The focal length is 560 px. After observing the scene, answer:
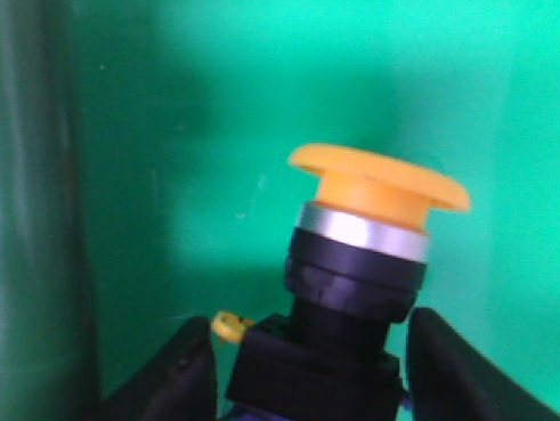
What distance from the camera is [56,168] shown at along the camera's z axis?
0.290 feet

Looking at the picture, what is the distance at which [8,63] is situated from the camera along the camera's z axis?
0.081 meters

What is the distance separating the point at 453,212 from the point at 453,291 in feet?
0.079

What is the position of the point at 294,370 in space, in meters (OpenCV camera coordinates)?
(0.003, 0.029, 0.101)

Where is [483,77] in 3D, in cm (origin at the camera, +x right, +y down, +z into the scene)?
(5.9, -3.9, 16.2)

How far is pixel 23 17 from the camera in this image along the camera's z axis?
0.082m

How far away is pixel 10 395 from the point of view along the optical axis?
0.087m

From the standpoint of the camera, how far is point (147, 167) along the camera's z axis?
15.3 cm

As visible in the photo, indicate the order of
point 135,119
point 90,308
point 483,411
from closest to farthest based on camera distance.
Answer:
point 483,411 < point 90,308 < point 135,119

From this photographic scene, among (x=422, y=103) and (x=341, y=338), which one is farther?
(x=422, y=103)

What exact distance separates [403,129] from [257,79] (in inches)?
1.76

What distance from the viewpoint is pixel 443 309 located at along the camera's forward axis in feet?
0.551

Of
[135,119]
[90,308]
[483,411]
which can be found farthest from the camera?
[135,119]

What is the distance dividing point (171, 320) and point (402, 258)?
3.14 inches

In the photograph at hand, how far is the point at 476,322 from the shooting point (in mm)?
170

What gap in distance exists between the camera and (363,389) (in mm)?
101

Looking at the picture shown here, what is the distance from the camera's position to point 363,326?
0.338 feet

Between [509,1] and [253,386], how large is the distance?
0.423ft

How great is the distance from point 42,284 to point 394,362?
64 millimetres

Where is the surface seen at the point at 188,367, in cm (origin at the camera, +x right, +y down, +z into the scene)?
(-1.5, 2.5, 9.2)

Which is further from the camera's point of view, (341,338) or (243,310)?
(243,310)
